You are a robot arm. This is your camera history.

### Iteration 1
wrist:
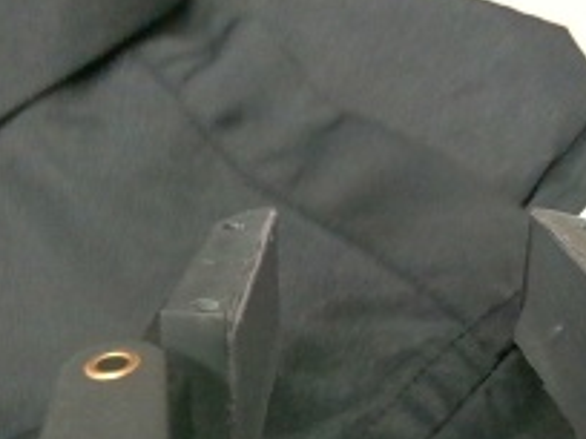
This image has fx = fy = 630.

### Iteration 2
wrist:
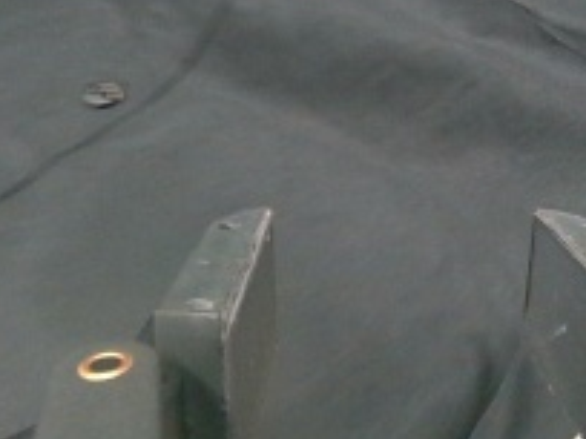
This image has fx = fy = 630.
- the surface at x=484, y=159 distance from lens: 21.9 cm
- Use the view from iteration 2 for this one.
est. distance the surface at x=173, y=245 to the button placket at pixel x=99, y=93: 7.5 cm
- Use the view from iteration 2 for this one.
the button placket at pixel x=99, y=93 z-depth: 24.0 cm
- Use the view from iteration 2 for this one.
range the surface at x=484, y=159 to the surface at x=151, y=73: 13.0 cm
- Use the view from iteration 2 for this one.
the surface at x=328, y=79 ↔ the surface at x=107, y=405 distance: 19.4 cm
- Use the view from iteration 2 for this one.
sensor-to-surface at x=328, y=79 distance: 24.1 cm
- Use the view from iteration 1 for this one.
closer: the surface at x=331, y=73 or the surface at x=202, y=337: the surface at x=202, y=337
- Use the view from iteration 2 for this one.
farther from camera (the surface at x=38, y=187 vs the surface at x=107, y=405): the surface at x=38, y=187
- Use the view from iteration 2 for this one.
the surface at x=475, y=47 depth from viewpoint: 24.8 cm
